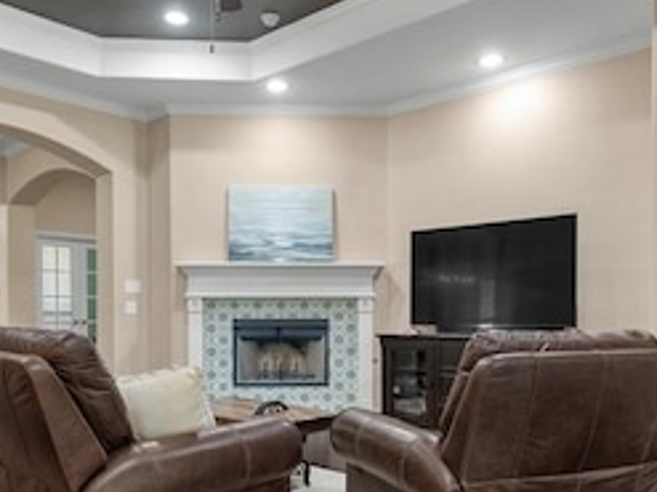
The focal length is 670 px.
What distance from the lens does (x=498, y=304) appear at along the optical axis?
5305 mm

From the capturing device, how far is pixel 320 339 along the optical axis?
6255mm

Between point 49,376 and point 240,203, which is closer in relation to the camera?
point 49,376

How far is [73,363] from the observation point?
2.05 metres

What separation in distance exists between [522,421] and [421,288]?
3.81 meters

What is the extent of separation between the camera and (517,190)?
5.54m

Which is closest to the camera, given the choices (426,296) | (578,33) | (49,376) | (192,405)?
(49,376)

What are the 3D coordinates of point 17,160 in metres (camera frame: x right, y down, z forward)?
(-3.74, -0.96, 8.15)

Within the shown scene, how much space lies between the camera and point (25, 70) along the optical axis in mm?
5538

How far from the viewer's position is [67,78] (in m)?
5.73

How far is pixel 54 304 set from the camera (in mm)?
8680

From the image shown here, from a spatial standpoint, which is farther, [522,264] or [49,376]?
[522,264]

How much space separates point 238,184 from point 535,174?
8.71 ft

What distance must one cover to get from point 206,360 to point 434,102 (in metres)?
3.11

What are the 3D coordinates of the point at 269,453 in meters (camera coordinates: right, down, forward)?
(-0.20, 0.73, 2.25)

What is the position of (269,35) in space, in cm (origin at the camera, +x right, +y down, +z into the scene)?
(-47, -164, 560)

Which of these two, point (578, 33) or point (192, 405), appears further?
point (578, 33)

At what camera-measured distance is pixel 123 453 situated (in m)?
2.05

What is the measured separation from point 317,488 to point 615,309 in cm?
266

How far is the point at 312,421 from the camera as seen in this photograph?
11.9 feet

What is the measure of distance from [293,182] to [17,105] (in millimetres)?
2427

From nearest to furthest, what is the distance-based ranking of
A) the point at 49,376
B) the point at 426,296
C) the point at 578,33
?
the point at 49,376, the point at 578,33, the point at 426,296

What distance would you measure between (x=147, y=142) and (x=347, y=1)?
2.59 metres
